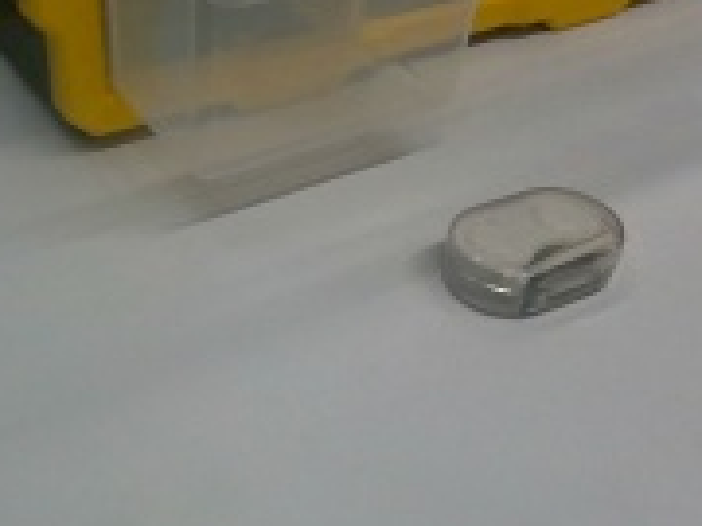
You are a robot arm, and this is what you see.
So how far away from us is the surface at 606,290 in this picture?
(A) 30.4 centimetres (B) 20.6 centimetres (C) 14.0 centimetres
A
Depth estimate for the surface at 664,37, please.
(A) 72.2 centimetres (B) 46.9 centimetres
B
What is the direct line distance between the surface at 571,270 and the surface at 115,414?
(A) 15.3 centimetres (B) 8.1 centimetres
A
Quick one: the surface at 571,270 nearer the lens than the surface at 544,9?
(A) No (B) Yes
B
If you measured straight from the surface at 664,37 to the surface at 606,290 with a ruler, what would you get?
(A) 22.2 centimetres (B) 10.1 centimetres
A
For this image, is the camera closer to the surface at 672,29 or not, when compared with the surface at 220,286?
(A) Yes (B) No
B
